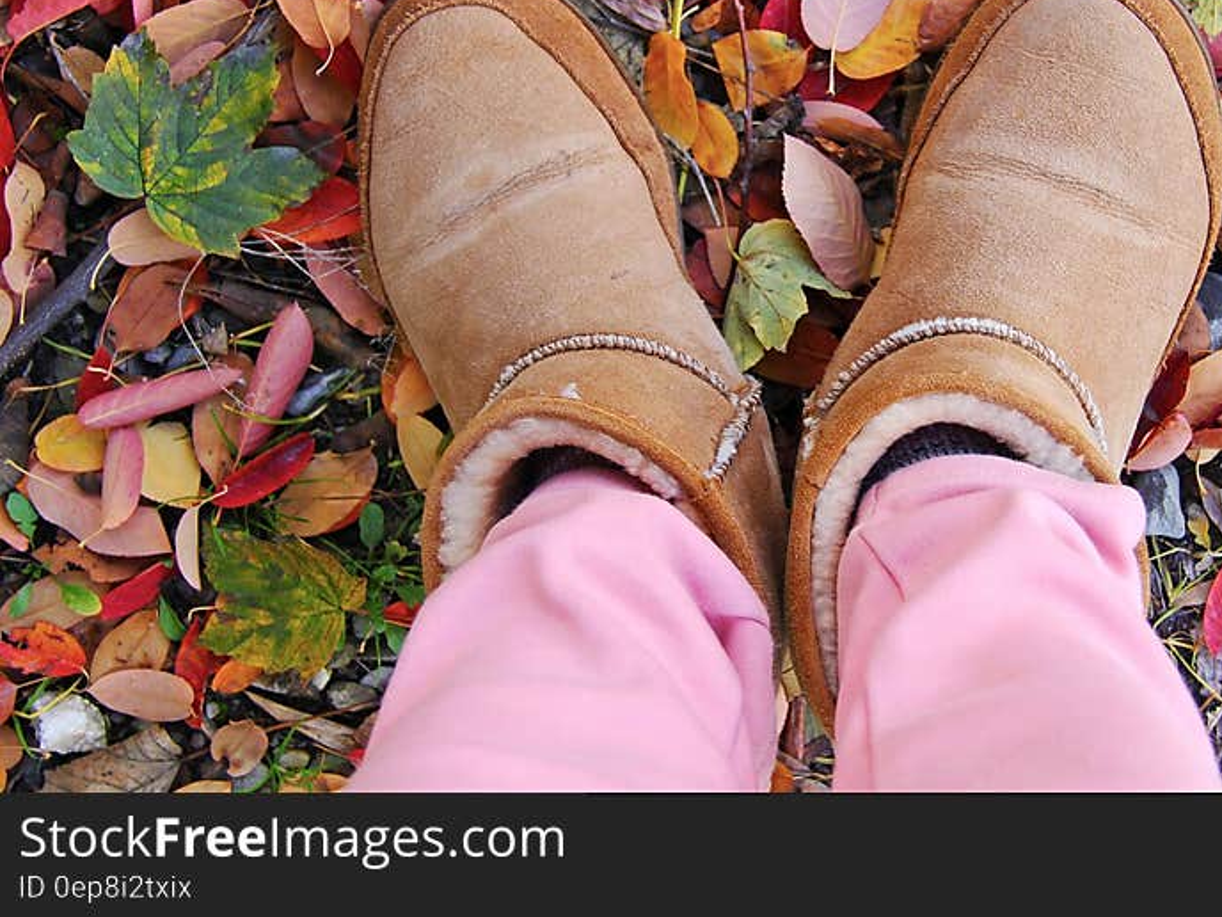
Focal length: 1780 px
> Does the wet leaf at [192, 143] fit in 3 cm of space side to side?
no
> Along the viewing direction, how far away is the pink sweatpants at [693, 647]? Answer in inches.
19.0 in
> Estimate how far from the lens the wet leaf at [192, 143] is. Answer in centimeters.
59.5 cm
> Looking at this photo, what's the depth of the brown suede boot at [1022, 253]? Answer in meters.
0.590 m
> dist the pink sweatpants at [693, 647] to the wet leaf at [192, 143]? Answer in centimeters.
25.5 cm
